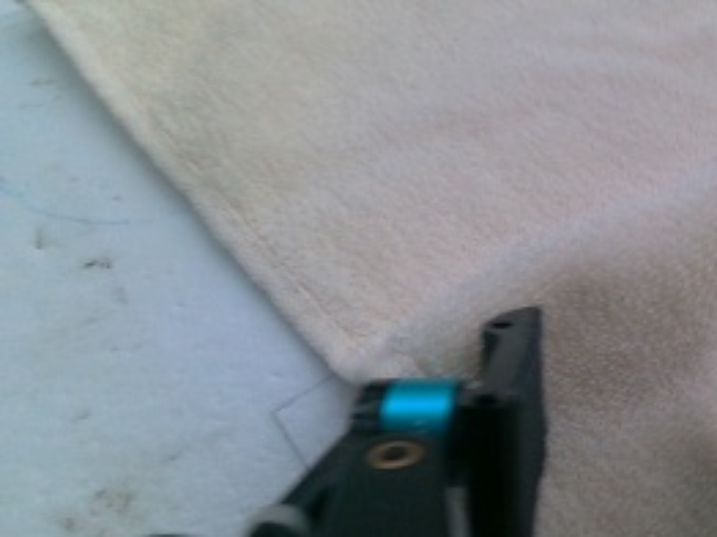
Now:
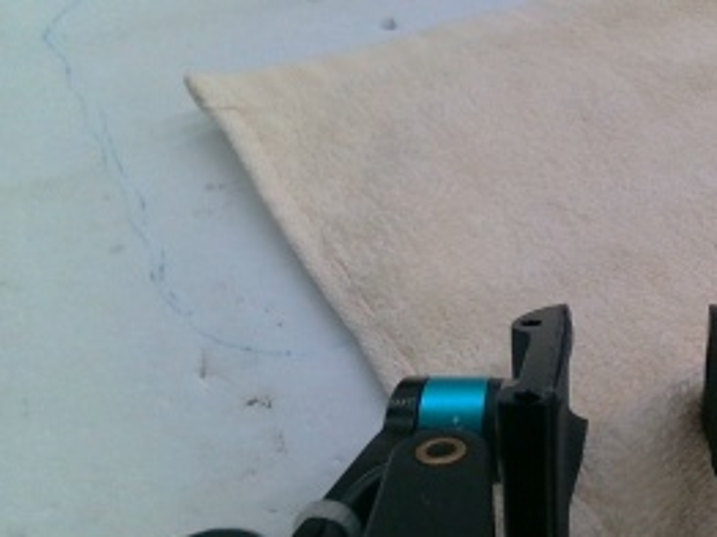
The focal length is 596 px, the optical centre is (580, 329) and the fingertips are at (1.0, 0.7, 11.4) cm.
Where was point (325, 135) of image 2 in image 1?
[153, 25]
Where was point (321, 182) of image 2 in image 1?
[150, 66]
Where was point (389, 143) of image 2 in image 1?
[220, 29]
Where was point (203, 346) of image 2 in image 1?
[38, 222]
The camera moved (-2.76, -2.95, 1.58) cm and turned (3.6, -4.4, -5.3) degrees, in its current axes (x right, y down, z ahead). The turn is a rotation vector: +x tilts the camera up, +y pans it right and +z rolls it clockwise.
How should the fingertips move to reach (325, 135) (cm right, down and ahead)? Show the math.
In image 1: (153, 25)
Lens distortion: small
With the camera's turn undone = (153, 25) rotated by (-3.6, 4.4, 5.3) degrees = (255, 51)
Disparity in y = 51 - 135 = -84 px
Pixels from centre = 51 - 329 = -278 px
Depth = (focal length * move down - pixels from centre * move ahead) / disparity = (596 * (-2.95) - (-278) * 1.58) / (-84) = (-1758.2 - (-439.24)) / (-84) = -1318.96 / (-84) = 15.7 cm
Right of the camera = (x - centre x) * depth / focal length = (325 - 580) * 15.7 / 596 = -6.7 cm
Down from the camera = (y - centre y) * depth / focal length = (135 - 329) * 15.7 / 596 = -5.1 cm
From the fingertips = (right, down, depth) - fingertips = (-6.7, -5.1, 15.7) - (1.0, 0.7, 11.4) = (-7.7, -5.8, 4.3) cm
Between the fingers? no
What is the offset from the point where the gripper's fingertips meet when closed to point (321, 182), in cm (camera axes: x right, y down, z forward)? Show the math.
In image 1: (150, 66)
Lens distortion: small
With the camera's turn undone = (150, 66) rotated by (-3.6, 4.4, 5.3) degrees = (248, 87)
Disparity in y = 87 - 182 = -95 px
Pixels from centre = 87 - 329 = -242 px
Depth = (focal length * move down - pixels from centre * move ahead) / disparity = (596 * (-2.95) - (-242) * 1.58) / (-95) = (-1758.2 - (-382.36)) / (-95) = -1375.84 / (-95) = 14.5 cm
Right of the camera = (x - centre x) * depth / focal length = (321 - 580) * 14.5 / 596 = -6.3 cm
Down from the camera = (y - centre y) * depth / focal length = (182 - 329) * 14.5 / 596 = -3.6 cm
From the fingertips = (right, down, depth) - fingertips = (-6.3, -3.6, 14.5) - (1.0, 0.7, 11.4) = (-7.3, -4.3, 3.1) cm
Between the fingers? no
